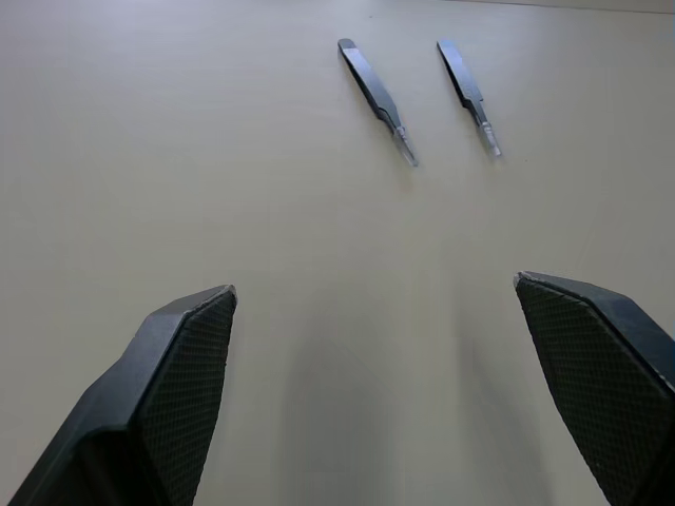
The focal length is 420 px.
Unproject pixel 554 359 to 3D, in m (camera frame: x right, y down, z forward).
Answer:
(0.044, 0.022, 0.084)

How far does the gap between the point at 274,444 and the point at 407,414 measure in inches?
1.46

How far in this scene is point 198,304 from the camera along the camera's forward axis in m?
0.08

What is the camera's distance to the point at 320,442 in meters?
0.11

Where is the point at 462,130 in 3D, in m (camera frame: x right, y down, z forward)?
(0.057, -0.056, 0.190)

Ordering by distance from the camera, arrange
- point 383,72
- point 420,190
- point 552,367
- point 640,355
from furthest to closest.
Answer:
1. point 383,72
2. point 420,190
3. point 552,367
4. point 640,355

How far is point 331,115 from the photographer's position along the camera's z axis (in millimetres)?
192

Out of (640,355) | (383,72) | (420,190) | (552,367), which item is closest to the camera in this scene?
(640,355)

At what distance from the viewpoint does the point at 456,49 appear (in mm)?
232

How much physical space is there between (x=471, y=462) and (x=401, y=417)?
2.1cm

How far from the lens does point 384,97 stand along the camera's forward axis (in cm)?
20.0

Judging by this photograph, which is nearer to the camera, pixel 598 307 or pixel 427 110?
pixel 598 307

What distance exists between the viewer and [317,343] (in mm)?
124

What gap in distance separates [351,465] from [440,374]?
3.6cm

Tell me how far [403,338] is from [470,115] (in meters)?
0.12

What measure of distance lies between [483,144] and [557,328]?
0.402ft

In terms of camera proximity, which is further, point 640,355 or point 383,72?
point 383,72

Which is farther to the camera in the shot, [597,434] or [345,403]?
[345,403]

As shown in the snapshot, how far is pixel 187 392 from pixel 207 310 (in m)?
0.02

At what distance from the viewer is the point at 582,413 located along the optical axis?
0.07 metres

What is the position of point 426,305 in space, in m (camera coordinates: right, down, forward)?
(0.028, 0.017, 0.134)

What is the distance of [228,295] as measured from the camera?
0.09 meters

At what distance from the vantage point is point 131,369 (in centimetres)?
6.2
